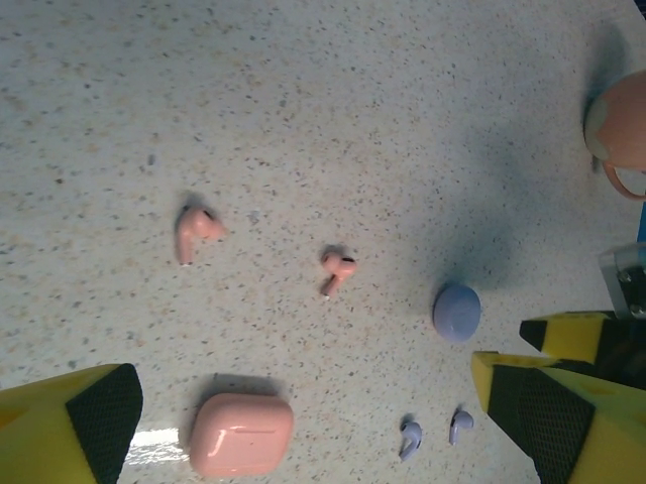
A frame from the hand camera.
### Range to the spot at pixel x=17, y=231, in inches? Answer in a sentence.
The spot at pixel x=17, y=231 appears at a camera distance of 6.7 inches.

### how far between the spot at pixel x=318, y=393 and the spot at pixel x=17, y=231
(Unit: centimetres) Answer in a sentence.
The spot at pixel x=17, y=231 lies at a distance from the spot at pixel x=318, y=393 of about 19.8 centimetres.

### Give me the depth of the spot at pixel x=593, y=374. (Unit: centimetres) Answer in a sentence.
The z-distance from the camera to the spot at pixel x=593, y=374 is 22.1 centimetres.

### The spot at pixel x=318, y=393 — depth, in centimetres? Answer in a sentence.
The spot at pixel x=318, y=393 has a depth from the camera of 27.1 centimetres.

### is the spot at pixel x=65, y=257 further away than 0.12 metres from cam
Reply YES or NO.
YES.

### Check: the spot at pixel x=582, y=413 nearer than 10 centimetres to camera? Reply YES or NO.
YES.

